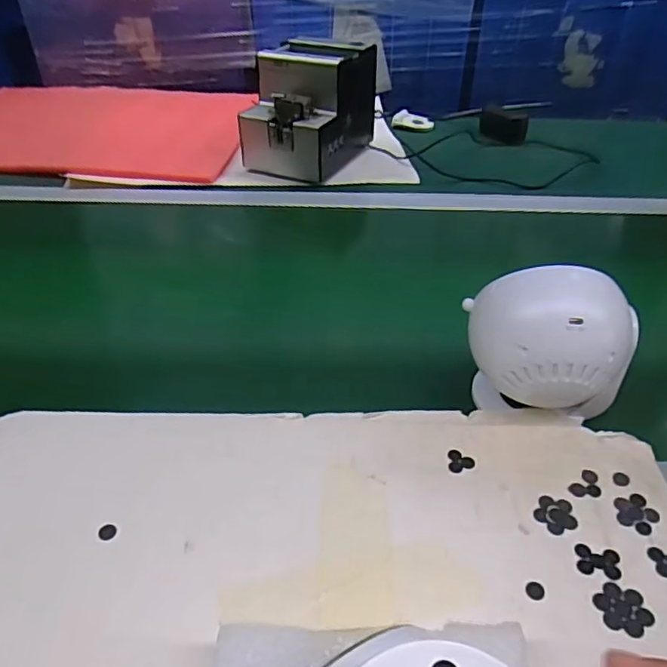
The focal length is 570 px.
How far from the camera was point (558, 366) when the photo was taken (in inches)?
14.38

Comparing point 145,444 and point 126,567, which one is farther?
point 145,444

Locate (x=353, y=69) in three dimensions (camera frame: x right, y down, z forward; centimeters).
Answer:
(2.7, -35.5, 76.1)

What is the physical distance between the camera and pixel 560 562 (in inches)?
13.36

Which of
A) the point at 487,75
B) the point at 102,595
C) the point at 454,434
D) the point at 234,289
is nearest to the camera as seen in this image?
the point at 102,595

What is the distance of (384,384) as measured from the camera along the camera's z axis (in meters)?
1.30

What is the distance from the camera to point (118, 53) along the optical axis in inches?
41.41

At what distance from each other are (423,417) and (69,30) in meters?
1.02

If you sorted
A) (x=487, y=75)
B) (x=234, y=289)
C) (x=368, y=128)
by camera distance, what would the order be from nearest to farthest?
(x=368, y=128) < (x=487, y=75) < (x=234, y=289)

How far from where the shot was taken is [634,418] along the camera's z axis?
6.234 feet

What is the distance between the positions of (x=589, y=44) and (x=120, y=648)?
1191 millimetres

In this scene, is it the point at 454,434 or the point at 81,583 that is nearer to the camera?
the point at 81,583

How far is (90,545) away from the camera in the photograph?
34.3cm

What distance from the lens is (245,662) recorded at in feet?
0.84

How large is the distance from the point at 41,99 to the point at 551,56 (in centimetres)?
91.3

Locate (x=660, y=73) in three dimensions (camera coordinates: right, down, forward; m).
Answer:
(0.622, -0.494, 1.075)

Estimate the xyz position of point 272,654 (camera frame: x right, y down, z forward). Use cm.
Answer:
(-2.8, 14.8, 26.1)

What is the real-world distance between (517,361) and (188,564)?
0.24 metres

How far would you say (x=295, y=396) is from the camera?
4.275 ft

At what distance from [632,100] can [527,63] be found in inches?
8.88

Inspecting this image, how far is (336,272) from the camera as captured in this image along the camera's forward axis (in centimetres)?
129.2

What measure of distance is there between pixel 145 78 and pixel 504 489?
1037 mm

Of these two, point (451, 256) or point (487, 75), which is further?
point (451, 256)
